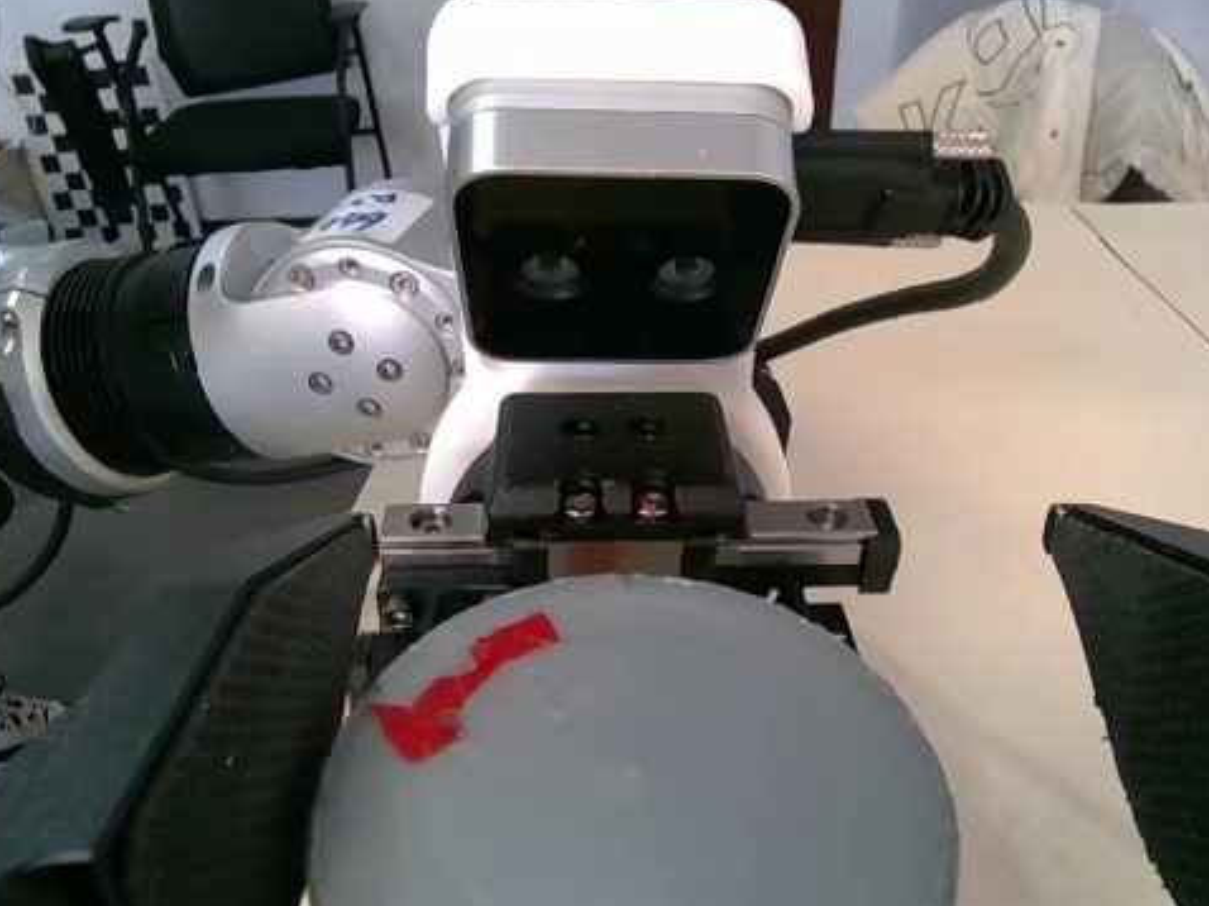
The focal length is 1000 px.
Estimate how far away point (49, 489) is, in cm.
26.5
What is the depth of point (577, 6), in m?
0.117
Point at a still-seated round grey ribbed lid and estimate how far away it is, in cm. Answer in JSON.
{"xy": [636, 838], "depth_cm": 7.0}
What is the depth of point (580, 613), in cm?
8.7
